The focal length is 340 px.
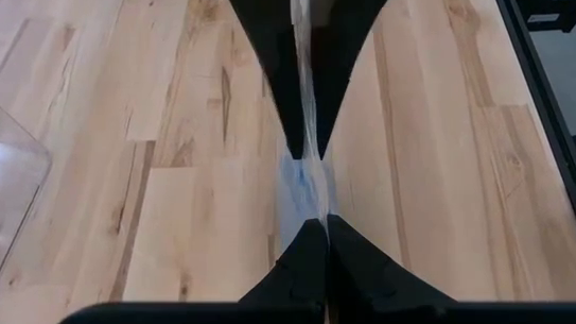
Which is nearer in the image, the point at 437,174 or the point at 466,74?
the point at 437,174

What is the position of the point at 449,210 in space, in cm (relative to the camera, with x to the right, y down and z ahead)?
(13.3, 4.0, 28.0)

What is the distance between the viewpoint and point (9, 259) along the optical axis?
0.972 ft

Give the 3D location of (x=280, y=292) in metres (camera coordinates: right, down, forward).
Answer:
(-0.001, 0.023, 0.060)

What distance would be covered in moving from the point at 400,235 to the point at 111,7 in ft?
1.46

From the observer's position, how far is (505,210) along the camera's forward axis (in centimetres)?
27.5

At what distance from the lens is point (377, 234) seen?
0.28m

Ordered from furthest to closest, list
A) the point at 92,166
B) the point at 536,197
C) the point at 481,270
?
the point at 92,166 → the point at 536,197 → the point at 481,270

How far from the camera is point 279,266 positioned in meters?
0.07

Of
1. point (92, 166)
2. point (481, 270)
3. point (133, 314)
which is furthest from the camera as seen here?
point (92, 166)

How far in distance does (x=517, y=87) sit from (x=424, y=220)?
172 millimetres

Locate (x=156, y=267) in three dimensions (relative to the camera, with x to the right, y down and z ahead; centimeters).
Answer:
(-10.9, 8.7, 28.1)

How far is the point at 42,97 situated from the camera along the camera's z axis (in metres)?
0.39

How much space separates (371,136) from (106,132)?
0.874 ft

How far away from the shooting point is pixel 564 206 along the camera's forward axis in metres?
0.27

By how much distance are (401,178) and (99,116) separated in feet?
1.02

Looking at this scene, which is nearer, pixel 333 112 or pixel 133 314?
pixel 133 314

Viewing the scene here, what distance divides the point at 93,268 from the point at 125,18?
0.31 meters

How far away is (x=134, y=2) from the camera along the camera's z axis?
451 mm

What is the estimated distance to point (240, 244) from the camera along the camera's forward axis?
0.28m

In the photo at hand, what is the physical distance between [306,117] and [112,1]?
448 mm

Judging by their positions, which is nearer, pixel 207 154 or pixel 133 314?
pixel 133 314

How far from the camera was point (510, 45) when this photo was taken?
14.15 inches
